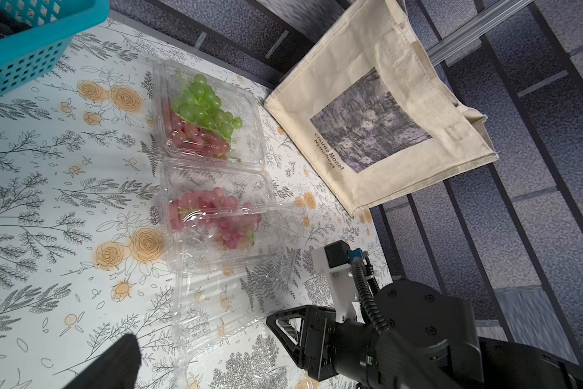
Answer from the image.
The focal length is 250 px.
Query: right of the claw: the container located at (192,137)? (Y/N)
Result: N
Query: I'd like to know the vertical offset, gripper frame, from my fingers' line to the container located at (192,137). Report lengths in cm. Just the number. Use signs: + is down.
Result: -1.2
Query: Is the lid located at (241,381) leftward or rightward of the gripper?
Result: left
Query: What is the distance between the camera and the lid located at (241,381) (cm)? Just the number.
Result: 32.2
Query: Along the gripper's pointing direction, how far is the fingertip plane from the container located at (192,137) (cm)? Just the number.
Result: 27.6
